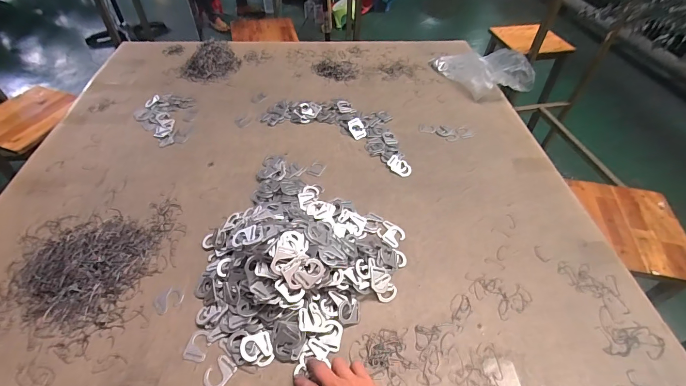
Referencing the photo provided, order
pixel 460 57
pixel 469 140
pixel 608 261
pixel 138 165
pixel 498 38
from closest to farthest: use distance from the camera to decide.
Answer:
pixel 608 261 < pixel 138 165 < pixel 469 140 < pixel 460 57 < pixel 498 38

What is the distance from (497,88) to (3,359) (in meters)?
1.219

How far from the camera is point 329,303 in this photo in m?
0.546

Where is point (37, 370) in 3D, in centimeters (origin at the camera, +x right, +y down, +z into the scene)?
(-43.9, 25.5, 48.8)

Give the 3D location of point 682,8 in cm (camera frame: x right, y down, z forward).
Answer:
(106.9, -58.1, 106.8)

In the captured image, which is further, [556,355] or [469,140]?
[469,140]

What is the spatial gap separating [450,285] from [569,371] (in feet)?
0.660

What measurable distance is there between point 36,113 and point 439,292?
1.456 metres

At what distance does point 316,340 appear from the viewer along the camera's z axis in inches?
20.42

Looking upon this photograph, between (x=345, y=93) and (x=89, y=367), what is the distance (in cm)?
83.4

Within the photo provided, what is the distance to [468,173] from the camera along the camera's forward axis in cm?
76.7

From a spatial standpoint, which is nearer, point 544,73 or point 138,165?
point 138,165

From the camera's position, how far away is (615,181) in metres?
1.434

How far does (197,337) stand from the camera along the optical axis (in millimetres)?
522

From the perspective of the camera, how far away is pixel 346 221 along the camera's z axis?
66.8 cm

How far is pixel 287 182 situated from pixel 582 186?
857 mm

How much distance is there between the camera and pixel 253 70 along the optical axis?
1.065 m

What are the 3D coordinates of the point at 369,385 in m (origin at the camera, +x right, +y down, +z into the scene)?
(0.033, 0.243, 0.430)

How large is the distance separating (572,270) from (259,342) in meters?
0.558

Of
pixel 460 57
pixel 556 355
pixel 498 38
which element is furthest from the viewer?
pixel 498 38

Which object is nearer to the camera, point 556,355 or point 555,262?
point 556,355

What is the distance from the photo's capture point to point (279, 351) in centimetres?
50.8

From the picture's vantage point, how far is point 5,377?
1.579ft
